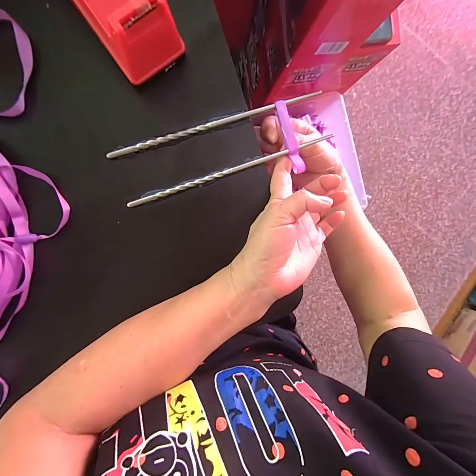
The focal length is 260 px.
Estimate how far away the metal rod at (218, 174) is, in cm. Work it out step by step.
Edges: (126, 205), (334, 136)
Physical size ≈ 22.4 cm
Size in the image = √((334 − 126)² + (205 − 136)²) = 219 px
Distance from the camera = focal length × physical size / size in the image = 260 × 22.4 / 219 = 26.6 cm
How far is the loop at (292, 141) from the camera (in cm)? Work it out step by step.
Edges: (278, 101), (300, 173)
Physical size ≈ 7.8 cm
Size in the image = √((300 − 278)² + (173 − 101)²) = 75 px
Distance from the camera = focal length × physical size / size in the image = 260 × 7.8 / 75 = 27.0 cm
